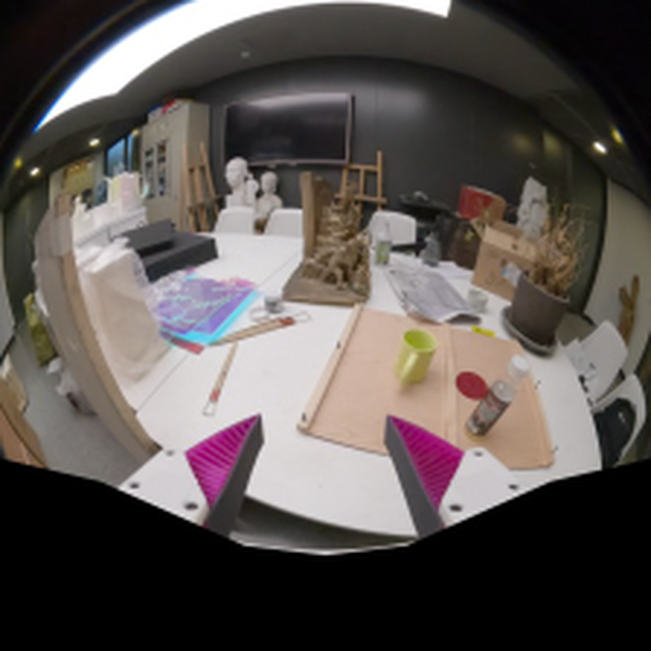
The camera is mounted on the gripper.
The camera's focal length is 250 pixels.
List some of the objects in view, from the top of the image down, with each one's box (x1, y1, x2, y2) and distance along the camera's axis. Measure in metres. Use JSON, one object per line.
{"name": "wall mounted television", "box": [224, 93, 352, 166], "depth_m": 2.027}
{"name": "white plaster bust", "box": [227, 157, 259, 209], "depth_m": 2.262}
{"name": "white plaster bust", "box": [256, 171, 282, 227], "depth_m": 2.449}
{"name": "black box", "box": [122, 221, 174, 256], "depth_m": 0.888}
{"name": "black box", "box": [140, 232, 218, 282], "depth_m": 0.948}
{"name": "newspaper", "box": [387, 262, 480, 323], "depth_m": 0.879}
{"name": "brown plant pot", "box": [509, 273, 570, 346], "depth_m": 0.599}
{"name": "purple blue paper", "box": [154, 273, 259, 346], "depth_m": 0.666}
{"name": "wooden drawing board", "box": [299, 308, 552, 471], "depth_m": 0.504}
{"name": "wooden handled tool", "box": [212, 311, 311, 346], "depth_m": 0.671}
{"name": "green mug", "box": [395, 328, 439, 384], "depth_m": 0.555}
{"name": "red round lid", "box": [456, 372, 488, 401], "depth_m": 0.522}

